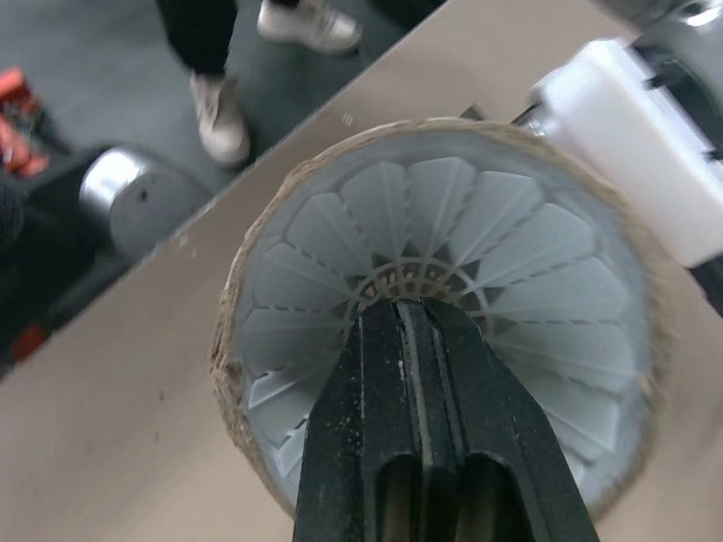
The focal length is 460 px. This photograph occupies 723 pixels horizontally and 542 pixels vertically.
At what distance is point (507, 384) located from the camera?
0.067 metres

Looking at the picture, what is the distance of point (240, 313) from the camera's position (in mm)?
87

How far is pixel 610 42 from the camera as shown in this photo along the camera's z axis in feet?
0.303

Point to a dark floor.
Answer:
(86, 56)

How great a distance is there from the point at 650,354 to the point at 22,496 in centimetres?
22.5

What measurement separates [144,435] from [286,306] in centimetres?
14.0

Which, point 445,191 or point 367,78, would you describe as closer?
point 445,191

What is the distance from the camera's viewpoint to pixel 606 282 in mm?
86

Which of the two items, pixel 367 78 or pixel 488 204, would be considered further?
pixel 367 78

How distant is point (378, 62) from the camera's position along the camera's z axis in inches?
9.74

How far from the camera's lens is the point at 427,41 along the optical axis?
25.5 cm

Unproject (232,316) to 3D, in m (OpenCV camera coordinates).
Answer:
(-0.024, 0.008, 0.086)

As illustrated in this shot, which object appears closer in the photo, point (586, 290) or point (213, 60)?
point (586, 290)

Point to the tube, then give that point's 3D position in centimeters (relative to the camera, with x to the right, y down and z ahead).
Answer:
(230, 320), at (-2.4, 0.9, 8.6)

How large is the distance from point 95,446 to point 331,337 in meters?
0.148

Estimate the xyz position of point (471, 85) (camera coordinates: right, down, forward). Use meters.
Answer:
(0.061, -0.104, 0.254)

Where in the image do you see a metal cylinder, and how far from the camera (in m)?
[128, 200], 0.328 m

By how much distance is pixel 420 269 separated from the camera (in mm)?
109

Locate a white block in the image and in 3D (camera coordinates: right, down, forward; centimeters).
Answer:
(643, 163), at (5.5, -2.1, 8.8)

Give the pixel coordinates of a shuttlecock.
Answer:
(508, 221)

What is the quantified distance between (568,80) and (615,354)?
0.056m

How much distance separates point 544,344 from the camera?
0.098 metres
